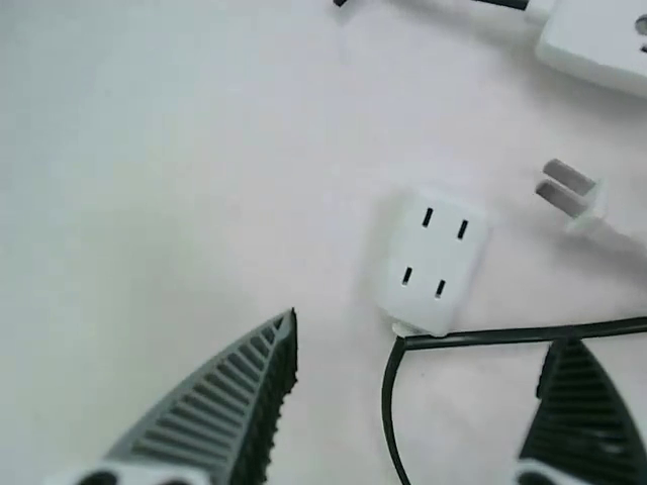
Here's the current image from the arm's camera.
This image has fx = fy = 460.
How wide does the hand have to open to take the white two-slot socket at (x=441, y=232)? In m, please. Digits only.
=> 0.032
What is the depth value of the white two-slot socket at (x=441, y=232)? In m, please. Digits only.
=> 0.164
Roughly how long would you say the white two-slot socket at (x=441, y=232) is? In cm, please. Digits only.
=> 5.1
